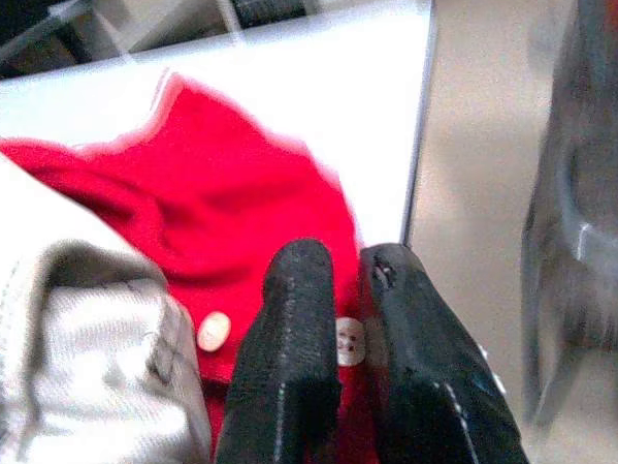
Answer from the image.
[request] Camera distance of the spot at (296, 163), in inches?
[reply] Depth: 7.9 inches.
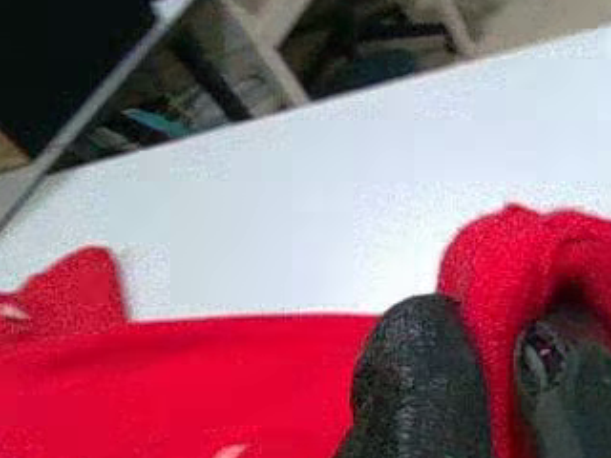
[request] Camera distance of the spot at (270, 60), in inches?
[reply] Depth: 44.4 inches.
